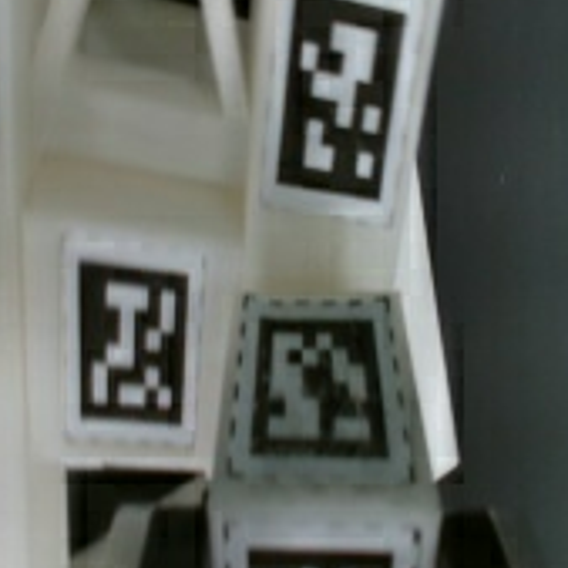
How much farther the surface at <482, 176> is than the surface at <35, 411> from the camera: 0.114 meters.
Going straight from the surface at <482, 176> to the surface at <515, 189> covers 0.015 meters.
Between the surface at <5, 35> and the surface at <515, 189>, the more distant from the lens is the surface at <515, 189>.
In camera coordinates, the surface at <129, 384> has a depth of 0.108 meters.
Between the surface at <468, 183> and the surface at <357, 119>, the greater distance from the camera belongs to the surface at <468, 183>.
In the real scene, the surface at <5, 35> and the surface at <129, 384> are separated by 0.043 meters, point to point.
